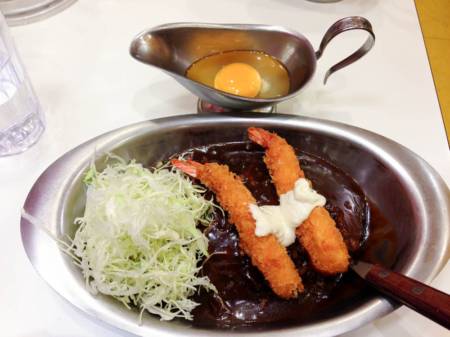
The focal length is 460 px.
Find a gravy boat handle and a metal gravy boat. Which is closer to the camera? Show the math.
Gravy boat handle: at (341, 28), depth ≈ 31.7 cm
Metal gravy boat: at (227, 38), depth ≈ 36.2 cm
Comparison: 31.7 < 36.2
Closer: gravy boat handle
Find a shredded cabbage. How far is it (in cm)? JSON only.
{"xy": [143, 237], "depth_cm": 27.7}
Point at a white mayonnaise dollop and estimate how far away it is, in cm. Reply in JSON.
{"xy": [286, 213], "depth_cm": 29.7}
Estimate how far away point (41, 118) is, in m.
0.364
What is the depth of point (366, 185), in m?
0.326
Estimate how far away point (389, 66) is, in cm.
40.8
